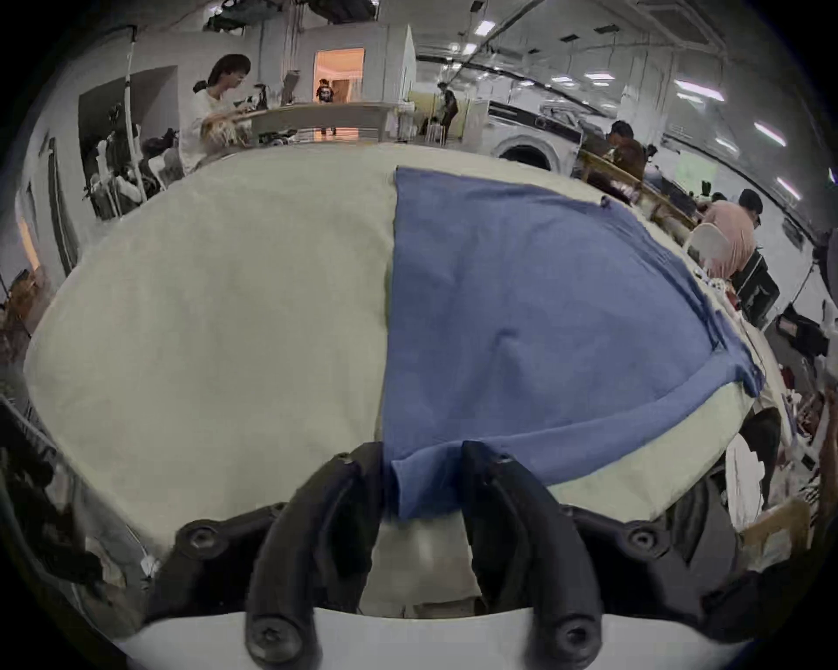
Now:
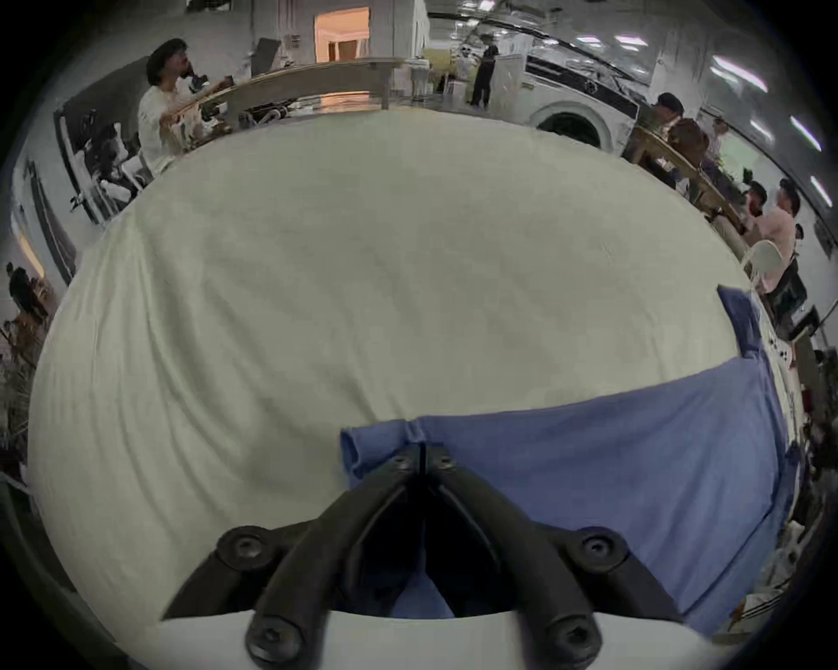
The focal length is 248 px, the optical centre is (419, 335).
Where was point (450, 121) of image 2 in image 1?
[430, 150]
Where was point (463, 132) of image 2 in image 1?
[438, 155]
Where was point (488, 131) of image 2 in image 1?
[455, 155]
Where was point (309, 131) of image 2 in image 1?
[339, 148]
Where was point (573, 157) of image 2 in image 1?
[512, 169]
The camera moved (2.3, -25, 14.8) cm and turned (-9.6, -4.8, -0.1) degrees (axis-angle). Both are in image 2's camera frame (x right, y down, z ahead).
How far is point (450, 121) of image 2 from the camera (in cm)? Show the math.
In image 1: (430, 150)
Lens distortion: too large to triangulate
Depth by eye ≈ 40.8 cm
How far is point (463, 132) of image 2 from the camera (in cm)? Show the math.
In image 1: (438, 155)
Lens distortion: too large to triangulate
Depth by eye ≈ 35.5 cm
